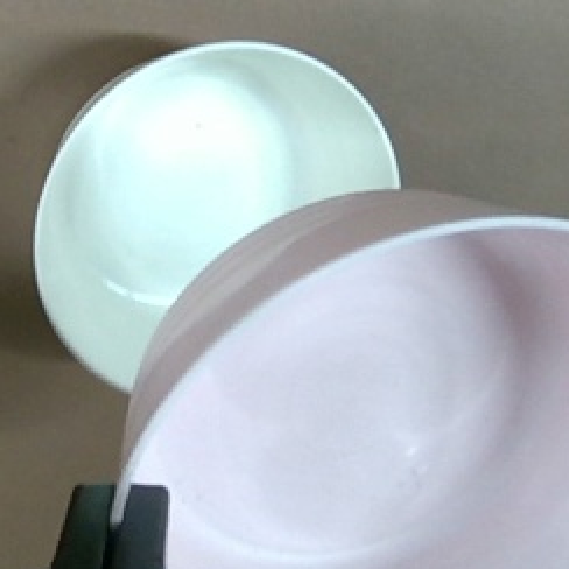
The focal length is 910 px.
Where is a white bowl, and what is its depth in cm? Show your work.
Location: (222, 136)
Opposite edges: (39, 295), (336, 72)
Apparent size = sqrt((336 - 39)**2 + (295 - 72)**2) = 371 px
True size ~ 11.2 cm
Depth = focal length * true size / apparent size = 910 * 11.2 / 371 = 27.5 cm
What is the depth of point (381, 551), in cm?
20.7
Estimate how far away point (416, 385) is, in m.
0.20
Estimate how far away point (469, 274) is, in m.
0.19
